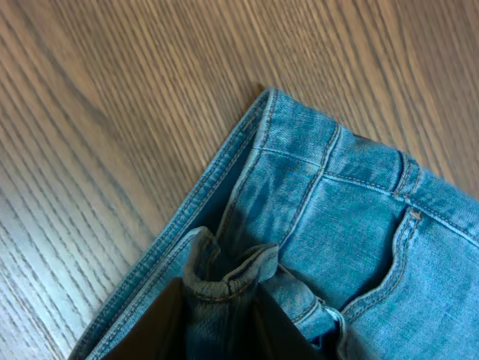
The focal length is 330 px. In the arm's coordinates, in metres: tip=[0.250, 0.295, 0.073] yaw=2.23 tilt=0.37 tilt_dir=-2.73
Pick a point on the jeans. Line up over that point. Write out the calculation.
Jeans: at (402, 278)
Spot straight below the gripper: (215, 295)
Error right in the picture ≈ 0.113 m
Error up in the picture ≈ -0.028 m (measured in the arm's xy plane; from this camera angle, the point appears above the landing spot)
Picture right, in the arm's axes = (cos(yaw), sin(yaw)) = (cos(2.23), sin(2.23)) = (-0.612, 0.790)
Picture up, in the arm's axes = (-sin(yaw), cos(yaw)) = (-0.790, -0.612)
Move = error right × picture right + error up × picture up = 0.113 × (-0.612, 0.790) + (-0.028) × (-0.790, -0.612) = (-0.047, 0.106) m
Goal = tip + move = (0.250, 0.295) + (-0.047, 0.106) = (0.203, 0.401) m
Length of the move = √((-0.047)² + 0.106²) = 0.116 m
Lined up before moving (within 0.02 m)? 0.116 ≥ 0.02, so no
